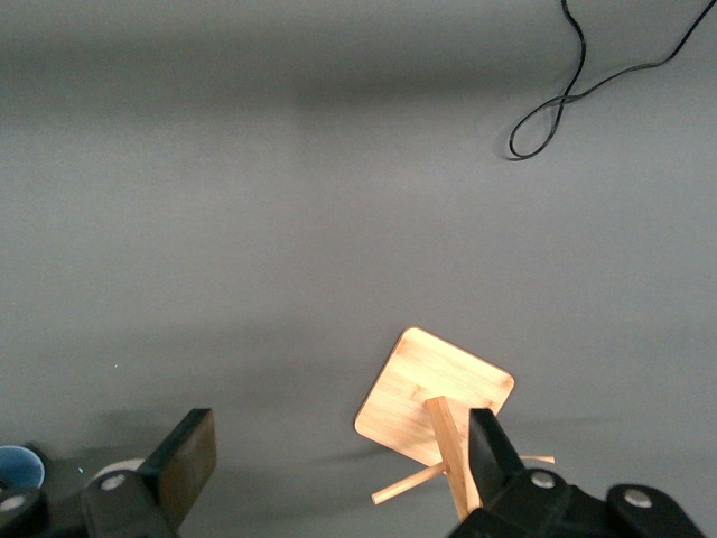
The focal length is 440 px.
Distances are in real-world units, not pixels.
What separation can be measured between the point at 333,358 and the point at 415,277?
151mm

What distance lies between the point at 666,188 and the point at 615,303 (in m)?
0.16

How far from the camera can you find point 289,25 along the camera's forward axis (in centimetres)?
51.8

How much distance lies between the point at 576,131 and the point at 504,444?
0.52 meters

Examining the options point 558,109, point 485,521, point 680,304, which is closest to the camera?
point 485,521

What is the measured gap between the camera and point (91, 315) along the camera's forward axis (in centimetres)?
56.4

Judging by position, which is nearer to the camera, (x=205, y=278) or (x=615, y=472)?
(x=205, y=278)

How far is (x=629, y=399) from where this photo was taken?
1.914 feet

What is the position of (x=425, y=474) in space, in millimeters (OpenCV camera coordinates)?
(65, 209, 441)

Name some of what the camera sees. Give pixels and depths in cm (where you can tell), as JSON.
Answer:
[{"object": "black cable", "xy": [569, 98]}, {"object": "wooden peg rack", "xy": [437, 405], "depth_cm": 54.8}]

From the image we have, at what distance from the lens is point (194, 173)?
0.54 metres

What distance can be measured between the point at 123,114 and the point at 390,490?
531 mm

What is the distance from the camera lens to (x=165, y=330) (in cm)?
56.7

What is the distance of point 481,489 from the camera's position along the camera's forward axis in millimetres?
132

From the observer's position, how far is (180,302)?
0.56 m

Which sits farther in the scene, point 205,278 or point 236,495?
point 236,495

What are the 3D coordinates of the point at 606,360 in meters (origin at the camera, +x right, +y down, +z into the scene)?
(0.328, 0.120, 0.576)

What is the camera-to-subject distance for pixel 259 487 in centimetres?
59.8
